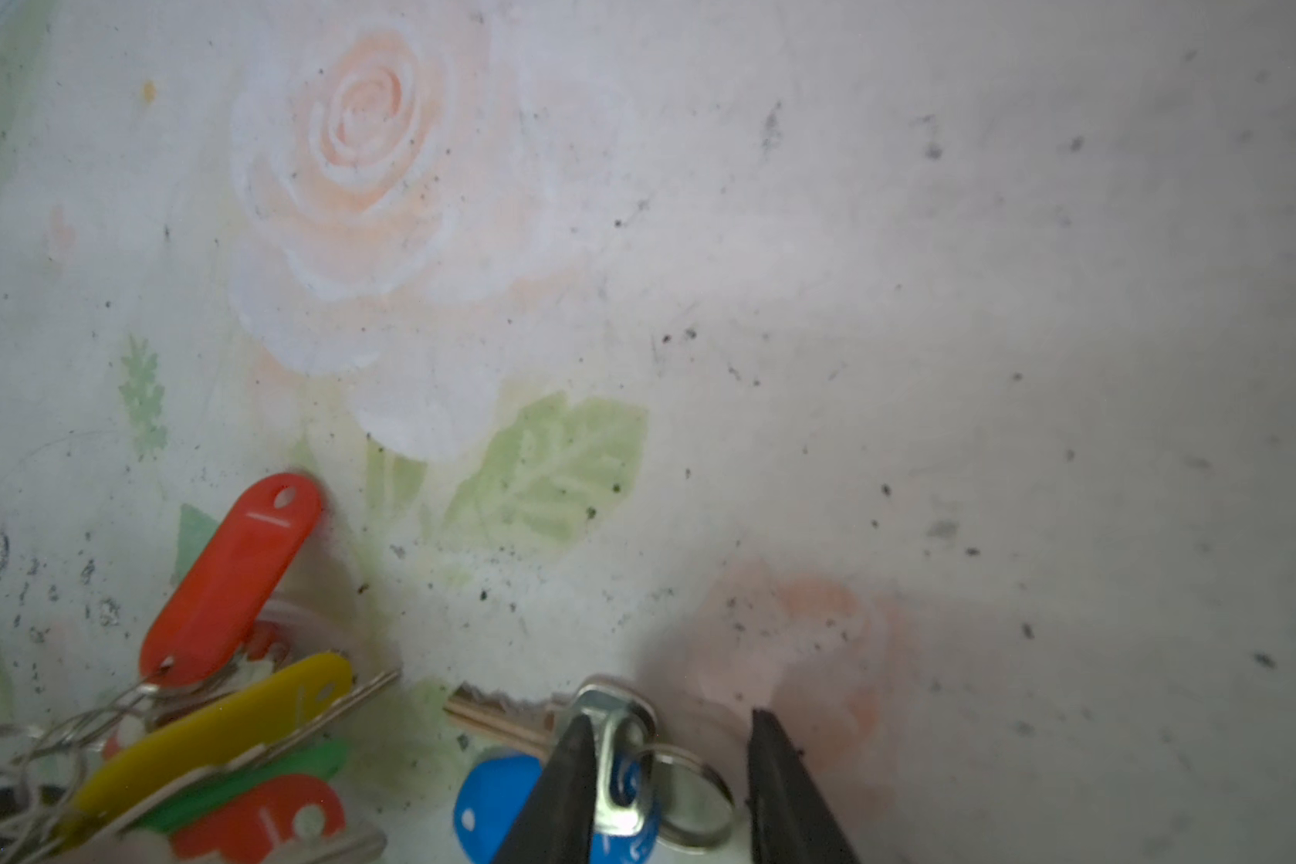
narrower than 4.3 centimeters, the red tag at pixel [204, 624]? Yes.
